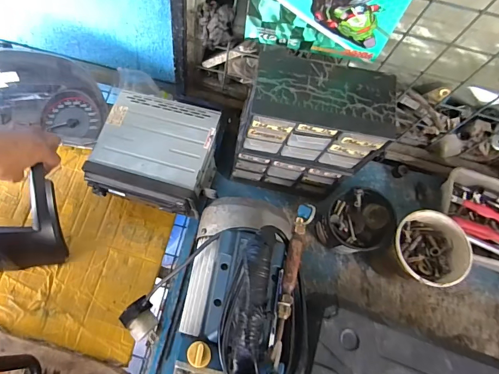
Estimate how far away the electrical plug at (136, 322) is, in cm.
55.2
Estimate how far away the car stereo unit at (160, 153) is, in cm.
58.8
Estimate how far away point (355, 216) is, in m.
0.552
